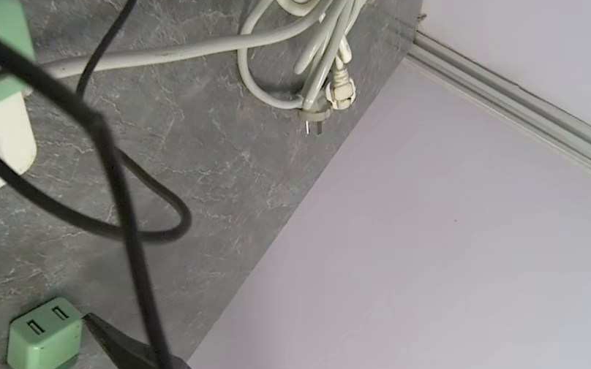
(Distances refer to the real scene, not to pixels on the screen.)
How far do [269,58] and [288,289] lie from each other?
406mm

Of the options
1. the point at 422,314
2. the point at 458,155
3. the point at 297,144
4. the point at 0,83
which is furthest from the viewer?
the point at 458,155

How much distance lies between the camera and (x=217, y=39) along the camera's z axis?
27.5 cm

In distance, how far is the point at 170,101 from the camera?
0.315 m

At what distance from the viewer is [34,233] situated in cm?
26.6

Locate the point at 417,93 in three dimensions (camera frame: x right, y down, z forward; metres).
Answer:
(0.183, -0.126, 0.790)

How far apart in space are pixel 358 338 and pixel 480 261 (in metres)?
0.200

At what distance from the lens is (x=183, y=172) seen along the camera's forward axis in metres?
0.374

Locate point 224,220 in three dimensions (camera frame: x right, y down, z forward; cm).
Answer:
(-7.2, 3.6, 49.3)

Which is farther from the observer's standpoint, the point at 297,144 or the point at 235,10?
the point at 297,144

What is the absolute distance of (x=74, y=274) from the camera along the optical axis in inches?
12.55

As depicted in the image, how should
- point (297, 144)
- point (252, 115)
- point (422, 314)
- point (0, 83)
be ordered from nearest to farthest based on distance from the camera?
point (0, 83), point (252, 115), point (297, 144), point (422, 314)

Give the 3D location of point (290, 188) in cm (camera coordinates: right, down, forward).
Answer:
(-0.9, 0.7, 61.7)

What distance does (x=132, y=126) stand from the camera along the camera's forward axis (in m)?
0.297

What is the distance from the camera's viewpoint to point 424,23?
2.495ft

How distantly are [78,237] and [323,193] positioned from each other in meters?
0.490

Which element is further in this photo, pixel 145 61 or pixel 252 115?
pixel 252 115

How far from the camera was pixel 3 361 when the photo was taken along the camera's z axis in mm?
299

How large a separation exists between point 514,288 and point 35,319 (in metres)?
0.619

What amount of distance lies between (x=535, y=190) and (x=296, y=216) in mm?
341

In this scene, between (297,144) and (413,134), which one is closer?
(297,144)

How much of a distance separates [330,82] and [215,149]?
0.163 m

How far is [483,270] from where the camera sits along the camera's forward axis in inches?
27.87
